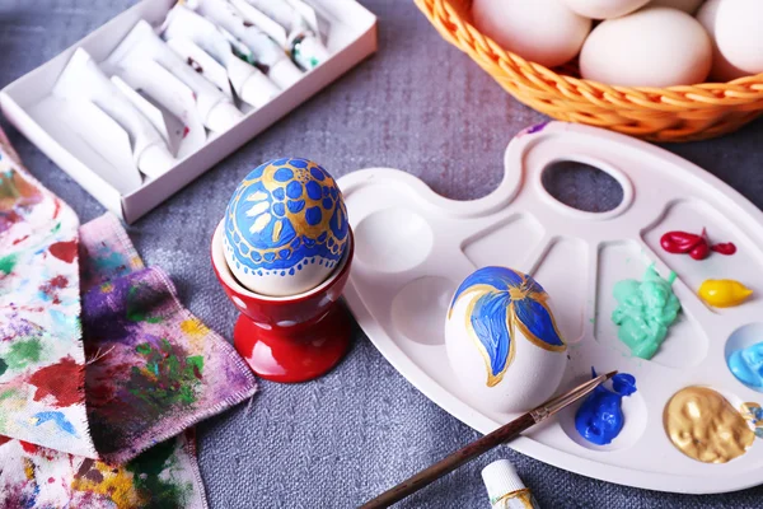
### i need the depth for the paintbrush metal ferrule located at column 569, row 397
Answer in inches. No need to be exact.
18

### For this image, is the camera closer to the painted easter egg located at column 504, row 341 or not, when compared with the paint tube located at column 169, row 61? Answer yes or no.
yes

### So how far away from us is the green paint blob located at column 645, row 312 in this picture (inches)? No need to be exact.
20

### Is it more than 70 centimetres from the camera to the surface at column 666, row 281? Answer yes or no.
no

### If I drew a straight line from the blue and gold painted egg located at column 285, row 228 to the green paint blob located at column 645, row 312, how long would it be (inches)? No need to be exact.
6

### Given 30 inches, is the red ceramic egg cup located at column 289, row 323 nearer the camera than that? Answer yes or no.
yes

